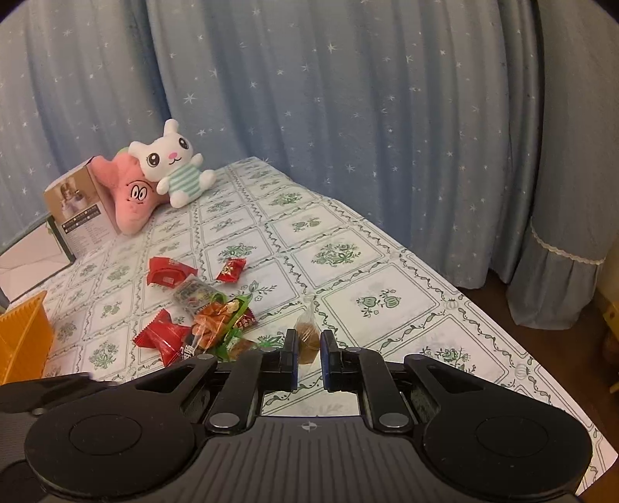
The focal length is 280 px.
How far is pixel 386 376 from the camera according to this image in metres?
0.08

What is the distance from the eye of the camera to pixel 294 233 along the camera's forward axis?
0.38 meters

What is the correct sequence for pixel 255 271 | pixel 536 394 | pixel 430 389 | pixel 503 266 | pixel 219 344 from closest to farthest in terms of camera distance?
pixel 430 389
pixel 536 394
pixel 219 344
pixel 255 271
pixel 503 266

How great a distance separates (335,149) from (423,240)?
54.8 centimetres

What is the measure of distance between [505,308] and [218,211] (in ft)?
3.95

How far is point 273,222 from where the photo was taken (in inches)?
16.47

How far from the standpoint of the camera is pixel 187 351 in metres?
0.22

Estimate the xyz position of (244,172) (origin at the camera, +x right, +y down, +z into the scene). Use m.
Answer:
(-0.150, -0.221, 0.641)

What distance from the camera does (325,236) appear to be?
14.21 inches

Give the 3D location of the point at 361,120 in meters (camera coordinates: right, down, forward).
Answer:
(0.156, -0.431, 0.767)

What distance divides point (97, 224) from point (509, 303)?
148.1 centimetres

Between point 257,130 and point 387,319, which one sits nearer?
point 387,319

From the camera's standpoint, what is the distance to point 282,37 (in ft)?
1.98

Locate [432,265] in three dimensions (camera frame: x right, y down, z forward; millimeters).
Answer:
(544, -8, 1183)

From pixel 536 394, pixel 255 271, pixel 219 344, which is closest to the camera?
pixel 536 394

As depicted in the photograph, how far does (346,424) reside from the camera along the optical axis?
5.6 cm

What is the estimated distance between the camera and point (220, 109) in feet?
2.16

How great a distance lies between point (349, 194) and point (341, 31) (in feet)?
1.72

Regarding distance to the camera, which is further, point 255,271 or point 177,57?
point 177,57

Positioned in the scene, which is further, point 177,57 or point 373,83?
point 373,83

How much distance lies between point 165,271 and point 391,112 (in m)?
0.80

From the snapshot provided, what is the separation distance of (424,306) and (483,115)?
855 mm

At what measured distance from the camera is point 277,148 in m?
0.81
